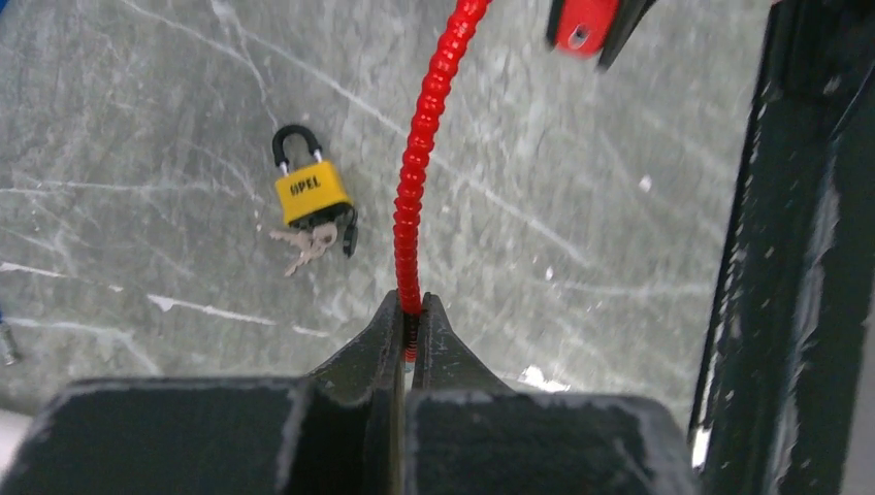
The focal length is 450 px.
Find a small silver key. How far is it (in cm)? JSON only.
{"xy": [314, 241], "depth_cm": 34.0}
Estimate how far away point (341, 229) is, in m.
0.34
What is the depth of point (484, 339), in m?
0.34
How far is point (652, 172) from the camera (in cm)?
35.6
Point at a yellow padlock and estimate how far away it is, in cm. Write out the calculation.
Location: (314, 198)
Opposite edges: (282, 208), (340, 180)
Size in the image = √((340 − 282)² + (208 − 180)²) = 64 px
True size ≈ 4.6 cm
Depth = focal length × true size ÷ size in the image = 450 × 4.6 ÷ 64 = 32.3 cm
